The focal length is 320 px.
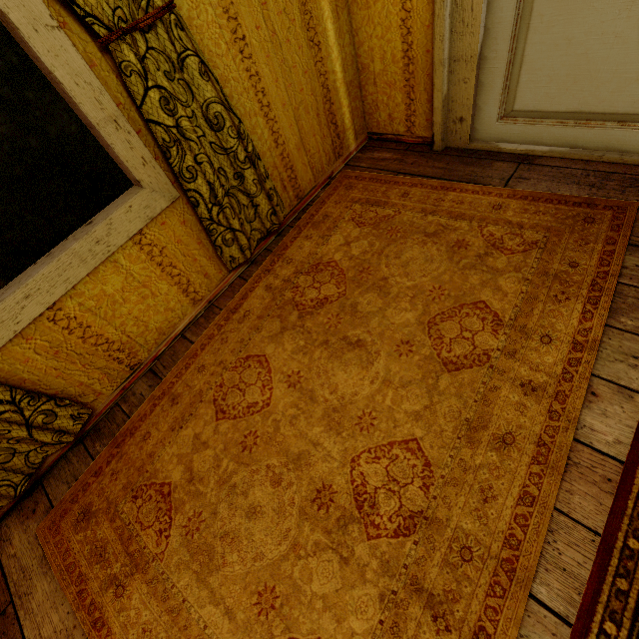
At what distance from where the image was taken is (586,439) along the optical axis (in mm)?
1054

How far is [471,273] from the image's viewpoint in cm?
152

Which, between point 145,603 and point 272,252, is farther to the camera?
point 272,252

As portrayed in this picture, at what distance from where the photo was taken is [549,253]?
57.7 inches

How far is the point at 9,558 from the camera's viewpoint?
4.48 ft

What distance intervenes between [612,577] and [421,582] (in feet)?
1.64

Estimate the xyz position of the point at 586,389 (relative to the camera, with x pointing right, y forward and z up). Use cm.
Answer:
(95, 113, -25)

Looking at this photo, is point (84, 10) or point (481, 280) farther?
point (481, 280)

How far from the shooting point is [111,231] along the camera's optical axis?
1.36m

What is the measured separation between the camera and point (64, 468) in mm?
1545

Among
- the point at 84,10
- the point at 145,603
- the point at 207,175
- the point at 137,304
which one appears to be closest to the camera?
the point at 84,10

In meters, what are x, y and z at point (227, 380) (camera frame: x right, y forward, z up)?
(-0.45, 1.55, -0.30)

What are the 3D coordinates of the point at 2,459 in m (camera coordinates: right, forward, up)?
(-1.29, 1.30, -0.57)

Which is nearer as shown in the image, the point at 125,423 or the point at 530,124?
the point at 125,423

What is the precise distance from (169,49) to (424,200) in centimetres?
141

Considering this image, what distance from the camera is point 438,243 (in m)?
1.68

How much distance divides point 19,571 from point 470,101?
3.19 m

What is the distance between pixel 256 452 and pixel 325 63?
217 cm

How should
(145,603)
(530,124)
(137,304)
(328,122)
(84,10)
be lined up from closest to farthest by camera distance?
1. (84,10)
2. (145,603)
3. (137,304)
4. (530,124)
5. (328,122)

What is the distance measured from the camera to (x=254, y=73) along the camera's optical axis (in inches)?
62.6

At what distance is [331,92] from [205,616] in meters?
2.64

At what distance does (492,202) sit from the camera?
174 centimetres

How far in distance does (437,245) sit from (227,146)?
115 centimetres
